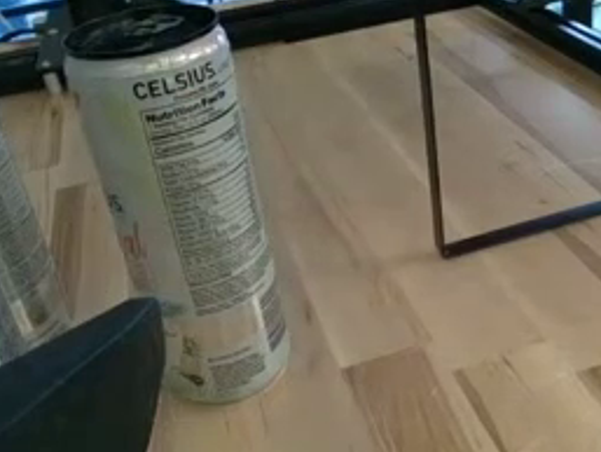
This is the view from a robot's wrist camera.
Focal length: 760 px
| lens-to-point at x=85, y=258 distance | 44.9 centimetres |
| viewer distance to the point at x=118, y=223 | 29.1 centimetres |
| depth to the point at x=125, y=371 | 9.2 centimetres |
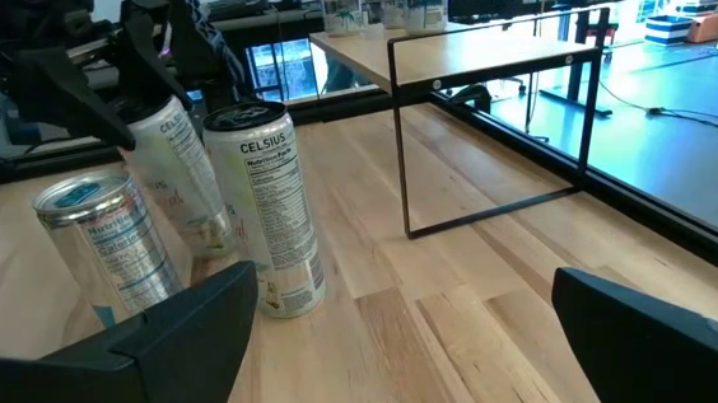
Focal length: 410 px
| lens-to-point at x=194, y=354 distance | 7.2 centimetres |
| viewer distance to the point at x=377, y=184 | 50.7 centimetres |
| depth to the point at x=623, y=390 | 8.1 centimetres |
